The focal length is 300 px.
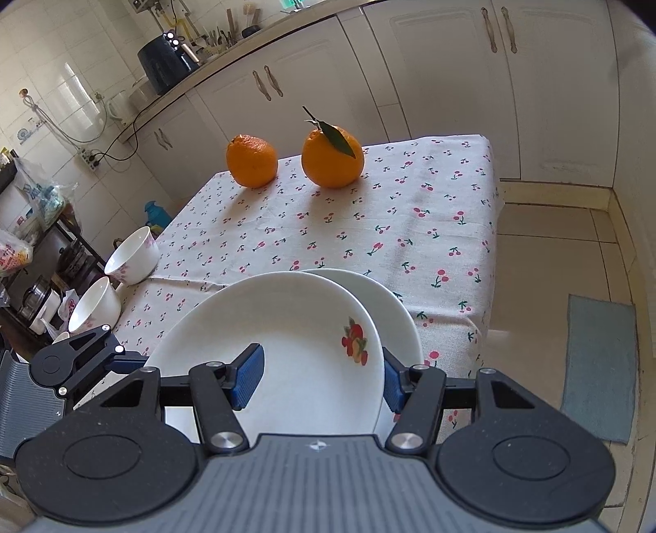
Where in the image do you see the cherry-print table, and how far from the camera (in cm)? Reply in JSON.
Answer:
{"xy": [410, 213], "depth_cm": 28.8}

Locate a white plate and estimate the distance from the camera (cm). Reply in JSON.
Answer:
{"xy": [287, 349], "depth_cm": 17.0}

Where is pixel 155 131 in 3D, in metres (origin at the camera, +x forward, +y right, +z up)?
(1.400, -0.914, 0.845)

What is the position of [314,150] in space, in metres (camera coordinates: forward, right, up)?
(0.338, -0.003, 0.154)

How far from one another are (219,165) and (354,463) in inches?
64.16

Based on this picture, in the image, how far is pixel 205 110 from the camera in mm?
1173

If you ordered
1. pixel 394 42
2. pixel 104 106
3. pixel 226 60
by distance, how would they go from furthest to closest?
pixel 104 106 > pixel 226 60 > pixel 394 42

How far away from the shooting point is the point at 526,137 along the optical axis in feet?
2.347

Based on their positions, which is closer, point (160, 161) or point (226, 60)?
point (226, 60)

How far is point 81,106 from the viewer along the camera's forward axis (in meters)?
1.233

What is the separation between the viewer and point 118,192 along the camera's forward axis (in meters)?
1.576

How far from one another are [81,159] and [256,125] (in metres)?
1.178

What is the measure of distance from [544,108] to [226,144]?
1.320 metres

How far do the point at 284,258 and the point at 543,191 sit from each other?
0.998 m

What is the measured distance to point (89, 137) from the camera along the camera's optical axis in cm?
133.3

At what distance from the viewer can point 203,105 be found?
1152mm

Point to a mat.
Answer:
(599,369)

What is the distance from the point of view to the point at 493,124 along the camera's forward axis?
29.38 inches

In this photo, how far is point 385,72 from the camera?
77.7 centimetres

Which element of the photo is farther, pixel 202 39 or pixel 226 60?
pixel 202 39
